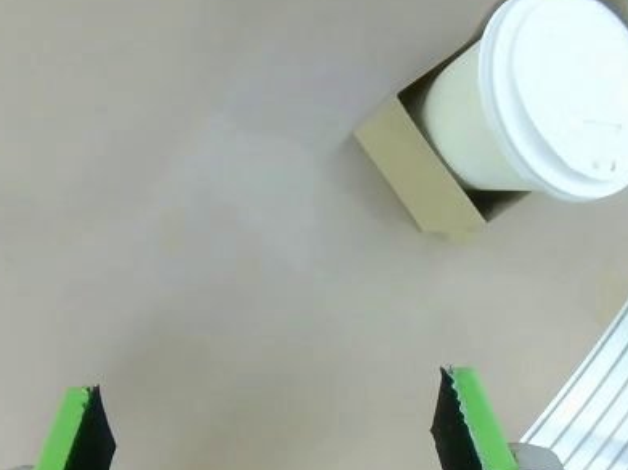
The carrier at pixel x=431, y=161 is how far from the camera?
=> 30.8 centimetres
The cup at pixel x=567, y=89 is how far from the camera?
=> 21.3 centimetres
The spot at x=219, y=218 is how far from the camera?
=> 35.8 centimetres
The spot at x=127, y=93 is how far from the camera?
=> 35.0 centimetres
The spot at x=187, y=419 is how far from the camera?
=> 35.0 centimetres
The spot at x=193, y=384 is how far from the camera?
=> 35.1 centimetres
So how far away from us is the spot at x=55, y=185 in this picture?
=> 34.0 centimetres
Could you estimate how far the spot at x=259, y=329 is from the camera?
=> 36.0 centimetres
